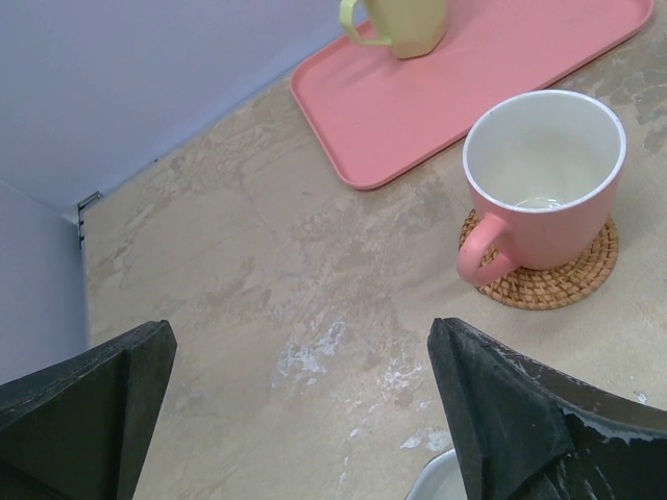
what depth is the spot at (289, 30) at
approximately 21.7 in

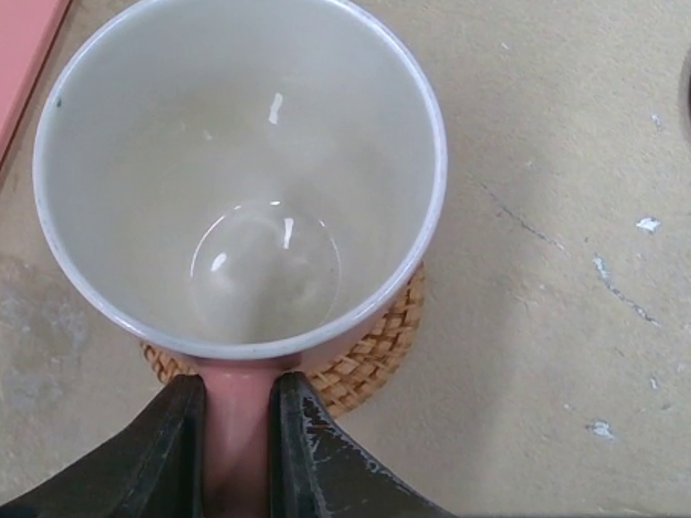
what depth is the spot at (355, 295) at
approximately 6.5 in

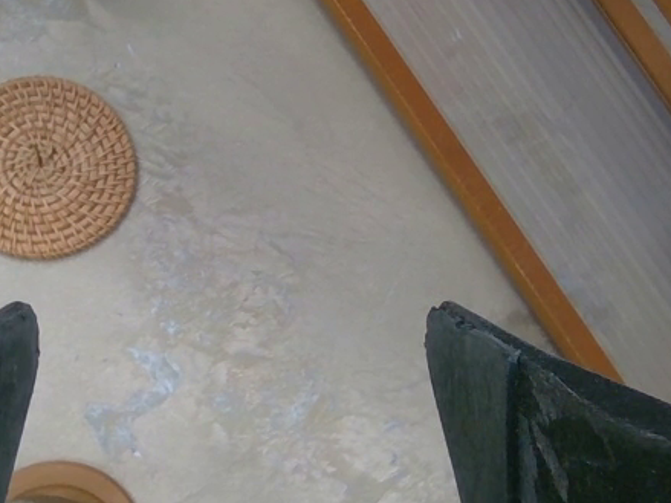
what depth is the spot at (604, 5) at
approximately 18.3 in

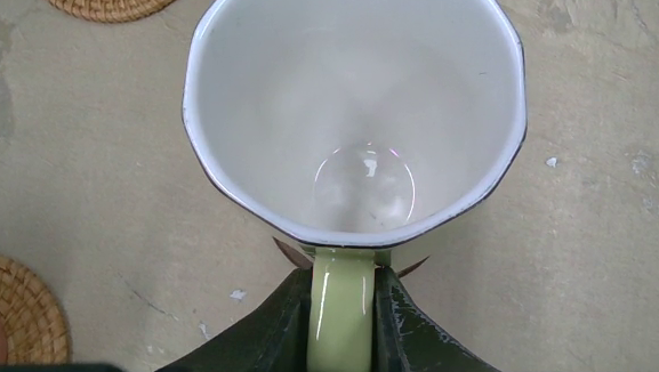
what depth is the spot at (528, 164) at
approximately 9.3 in

